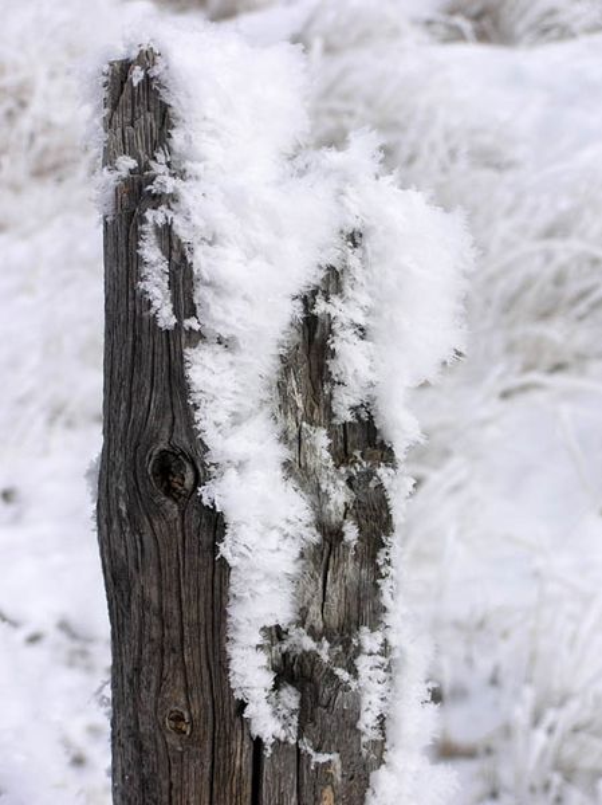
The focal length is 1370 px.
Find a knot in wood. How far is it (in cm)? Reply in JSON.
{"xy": [173, 474], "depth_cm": 66.1}
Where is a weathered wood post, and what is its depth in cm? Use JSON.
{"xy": [184, 534], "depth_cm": 66.7}
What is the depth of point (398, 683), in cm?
73.0
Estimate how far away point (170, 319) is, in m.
0.649
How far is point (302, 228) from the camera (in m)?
0.657
